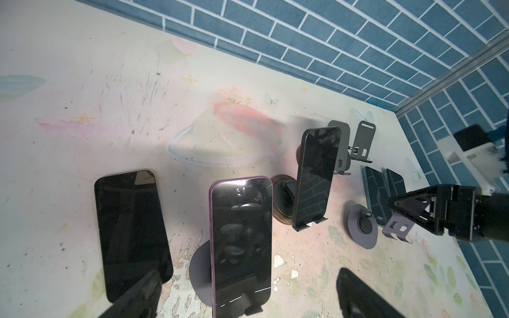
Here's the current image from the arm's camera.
<question>To slide the black phone seen at (129, 231) away from the purple-edged phone seen at (242, 234), which way do I push it, left or right, from the camera's view?</question>
<answer>left</answer>
<question>Suppose someone rolled the black phone seen at (129, 231) directly at the purple-edged phone seen at (242, 234). Would it head toward the right or left of the photo?</question>
<answer>right</answer>
